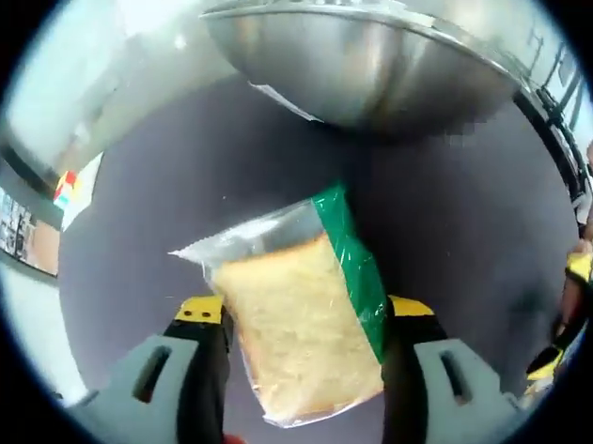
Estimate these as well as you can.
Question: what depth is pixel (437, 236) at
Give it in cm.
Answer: Close to 12.8 cm.

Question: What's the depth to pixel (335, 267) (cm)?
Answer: Estimated at 9.6 cm.

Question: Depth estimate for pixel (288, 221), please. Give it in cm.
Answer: Estimated at 10.9 cm.

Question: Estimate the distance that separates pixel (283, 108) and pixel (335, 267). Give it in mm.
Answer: My estimate is 177 mm.

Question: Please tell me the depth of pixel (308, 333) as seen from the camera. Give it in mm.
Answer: Estimated at 89 mm.

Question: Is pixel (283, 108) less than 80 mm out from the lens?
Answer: no

